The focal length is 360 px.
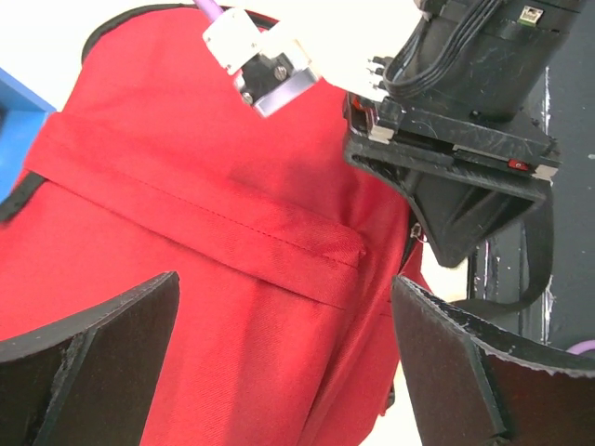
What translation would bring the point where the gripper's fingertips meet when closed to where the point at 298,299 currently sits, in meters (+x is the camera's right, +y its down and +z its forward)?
(0.005, 0.019, 0.066)

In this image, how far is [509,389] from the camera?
0.212 ft

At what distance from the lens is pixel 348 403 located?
0.25 m

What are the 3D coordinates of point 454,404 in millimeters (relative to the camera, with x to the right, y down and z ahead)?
(36, 43, 87)

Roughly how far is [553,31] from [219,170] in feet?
0.64

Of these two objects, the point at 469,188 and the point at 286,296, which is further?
the point at 286,296

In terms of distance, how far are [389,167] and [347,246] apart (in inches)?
2.42

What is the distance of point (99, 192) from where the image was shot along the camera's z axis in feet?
0.75

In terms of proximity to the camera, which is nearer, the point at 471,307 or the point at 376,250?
the point at 376,250

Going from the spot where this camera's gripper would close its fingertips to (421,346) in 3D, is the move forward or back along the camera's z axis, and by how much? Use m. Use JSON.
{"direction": "back", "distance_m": 0.039}

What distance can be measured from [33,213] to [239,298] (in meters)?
0.14

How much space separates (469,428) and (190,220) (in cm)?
19.0

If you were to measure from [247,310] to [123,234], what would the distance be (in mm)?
93

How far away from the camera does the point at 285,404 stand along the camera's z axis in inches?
8.27

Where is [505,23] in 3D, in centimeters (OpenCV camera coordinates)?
(7.6, -7.6, 13.5)

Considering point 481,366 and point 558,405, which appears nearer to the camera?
point 558,405

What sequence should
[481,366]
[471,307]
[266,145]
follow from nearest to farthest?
[481,366], [266,145], [471,307]

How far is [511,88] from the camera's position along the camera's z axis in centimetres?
15.3

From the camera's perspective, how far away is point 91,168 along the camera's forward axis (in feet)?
0.76

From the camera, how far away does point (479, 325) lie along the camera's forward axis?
0.314ft

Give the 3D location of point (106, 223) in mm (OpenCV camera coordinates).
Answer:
(-125, -2, 228)

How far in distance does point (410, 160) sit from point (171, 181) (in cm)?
15.2

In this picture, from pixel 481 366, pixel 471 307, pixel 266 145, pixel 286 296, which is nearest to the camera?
pixel 481 366

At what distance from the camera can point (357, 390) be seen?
0.830ft

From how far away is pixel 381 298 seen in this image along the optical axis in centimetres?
23.0

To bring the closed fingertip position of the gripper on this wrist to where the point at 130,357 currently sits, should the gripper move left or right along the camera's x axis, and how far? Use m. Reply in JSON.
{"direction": "left", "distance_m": 0.042}

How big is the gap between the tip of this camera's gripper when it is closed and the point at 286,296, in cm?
6.9
